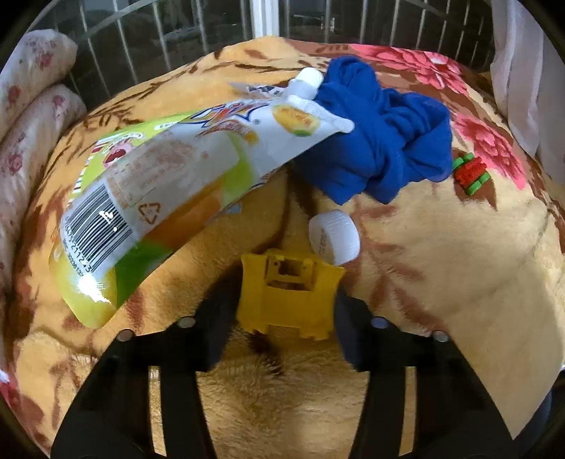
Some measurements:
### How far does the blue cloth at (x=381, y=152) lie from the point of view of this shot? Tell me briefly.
Maybe 0.110 m.

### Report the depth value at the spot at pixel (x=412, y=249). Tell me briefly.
Around 0.134 m.

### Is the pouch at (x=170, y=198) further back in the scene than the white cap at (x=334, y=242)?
no

